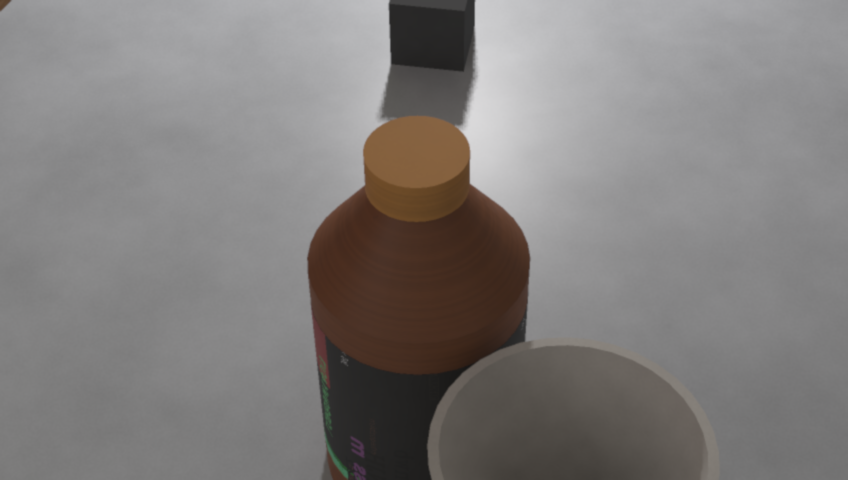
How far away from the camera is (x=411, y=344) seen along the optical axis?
1.264 feet

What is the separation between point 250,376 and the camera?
0.503 m

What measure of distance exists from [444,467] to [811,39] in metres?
0.353

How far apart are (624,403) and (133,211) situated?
251 millimetres

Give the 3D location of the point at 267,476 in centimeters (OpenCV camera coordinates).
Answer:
(-5.5, 8.3, 47.2)

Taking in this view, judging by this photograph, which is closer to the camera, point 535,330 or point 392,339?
point 392,339

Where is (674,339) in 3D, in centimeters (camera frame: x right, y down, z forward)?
(9.5, 3.8, 51.3)

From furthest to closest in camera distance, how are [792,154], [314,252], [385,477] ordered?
[792,154]
[385,477]
[314,252]

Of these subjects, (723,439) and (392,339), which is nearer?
(392,339)

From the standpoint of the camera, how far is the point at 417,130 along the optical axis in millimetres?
383

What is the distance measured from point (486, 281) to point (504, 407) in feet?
0.136

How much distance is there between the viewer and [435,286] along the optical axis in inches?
15.06

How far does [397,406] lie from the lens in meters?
0.407

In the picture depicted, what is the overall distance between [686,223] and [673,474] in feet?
0.598

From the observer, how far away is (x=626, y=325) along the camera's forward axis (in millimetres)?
518

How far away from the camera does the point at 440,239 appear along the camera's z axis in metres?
0.381

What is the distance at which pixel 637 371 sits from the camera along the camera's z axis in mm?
391
